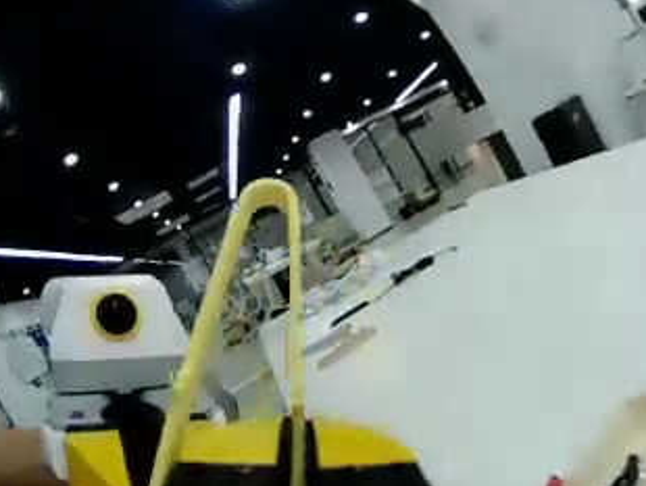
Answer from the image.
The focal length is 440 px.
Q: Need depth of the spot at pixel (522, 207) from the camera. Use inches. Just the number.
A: 48.1
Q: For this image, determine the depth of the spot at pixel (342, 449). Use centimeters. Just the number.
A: 9.6
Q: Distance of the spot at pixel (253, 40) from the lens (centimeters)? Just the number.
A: 335.8
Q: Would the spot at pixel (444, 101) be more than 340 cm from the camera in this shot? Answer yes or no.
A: yes
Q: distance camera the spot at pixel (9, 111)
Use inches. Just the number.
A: 96.1
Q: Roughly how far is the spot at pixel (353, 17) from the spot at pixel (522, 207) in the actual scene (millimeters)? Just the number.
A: 3247
